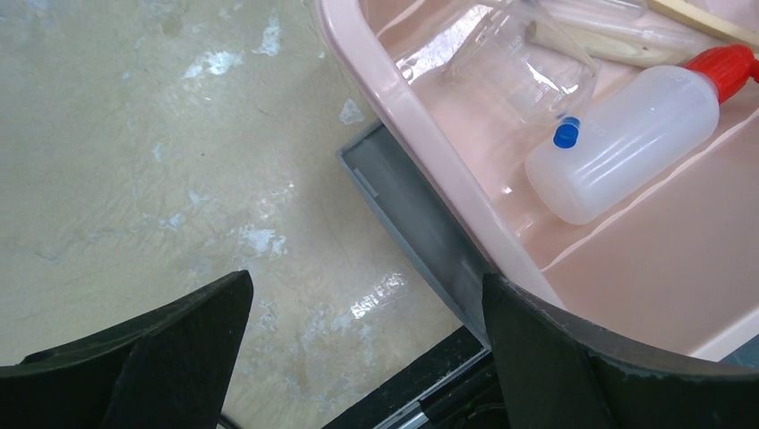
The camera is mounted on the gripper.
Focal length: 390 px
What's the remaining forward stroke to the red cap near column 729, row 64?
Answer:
15 centimetres
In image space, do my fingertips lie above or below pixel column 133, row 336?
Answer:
Above
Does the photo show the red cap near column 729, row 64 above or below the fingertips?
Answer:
Above
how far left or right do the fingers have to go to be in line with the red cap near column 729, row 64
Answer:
Right: 22 centimetres
